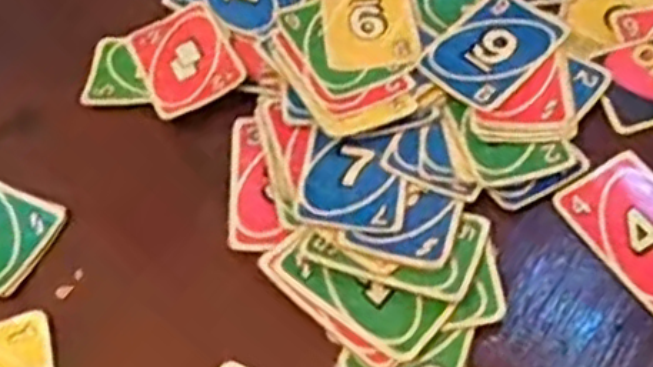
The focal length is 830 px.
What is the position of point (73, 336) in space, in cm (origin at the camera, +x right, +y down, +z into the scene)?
(-12.3, 7.4, 41.5)

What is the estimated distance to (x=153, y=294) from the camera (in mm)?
422

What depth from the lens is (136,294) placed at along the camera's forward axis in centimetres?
42.4

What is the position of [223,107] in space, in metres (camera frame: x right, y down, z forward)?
(-0.059, -0.043, 0.478)

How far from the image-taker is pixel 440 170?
438mm

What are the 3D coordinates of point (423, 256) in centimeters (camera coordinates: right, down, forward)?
(4.7, 3.5, 40.5)

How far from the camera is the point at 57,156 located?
0.47 meters

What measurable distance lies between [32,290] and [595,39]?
0.34 m

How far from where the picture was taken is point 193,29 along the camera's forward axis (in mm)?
509

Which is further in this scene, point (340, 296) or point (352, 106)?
point (352, 106)

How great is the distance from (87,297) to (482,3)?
27.7 centimetres

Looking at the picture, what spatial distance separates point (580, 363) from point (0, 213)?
305 millimetres

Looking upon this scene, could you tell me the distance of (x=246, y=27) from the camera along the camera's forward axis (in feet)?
1.67

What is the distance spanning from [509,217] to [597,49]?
4.86 inches

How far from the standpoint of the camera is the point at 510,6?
0.49m

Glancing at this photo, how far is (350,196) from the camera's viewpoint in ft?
1.40

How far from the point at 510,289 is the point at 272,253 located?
0.388ft

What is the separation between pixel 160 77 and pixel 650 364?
30.7cm

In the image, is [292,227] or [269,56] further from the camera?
[269,56]

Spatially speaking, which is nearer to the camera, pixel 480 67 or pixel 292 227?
pixel 292 227

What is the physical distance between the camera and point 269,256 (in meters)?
0.42
